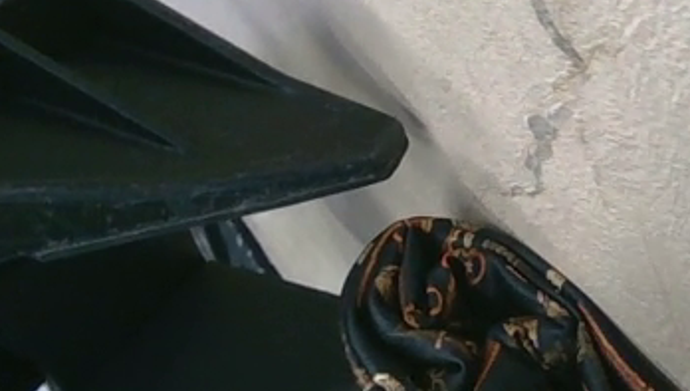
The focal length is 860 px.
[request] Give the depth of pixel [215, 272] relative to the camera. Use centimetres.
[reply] Roughly 24.2 centimetres.
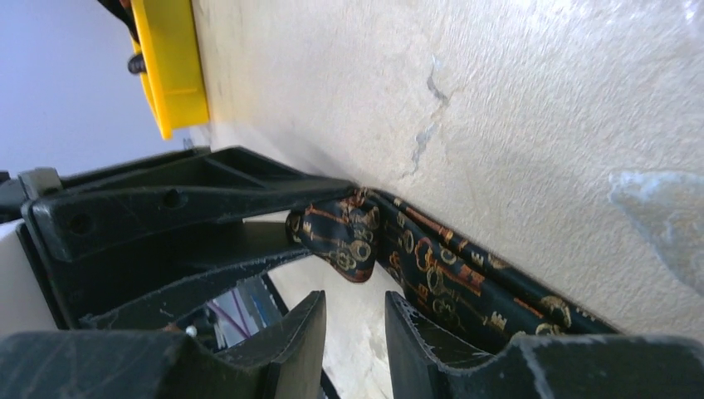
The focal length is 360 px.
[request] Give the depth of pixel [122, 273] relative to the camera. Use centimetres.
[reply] Roughly 15.4 centimetres.
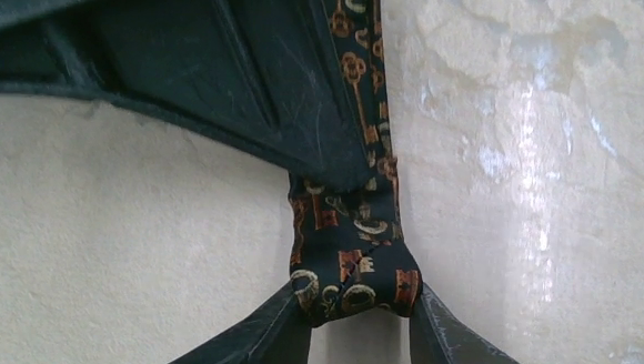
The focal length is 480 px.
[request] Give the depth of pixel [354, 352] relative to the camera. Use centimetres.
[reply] Roughly 16.3 centimetres.
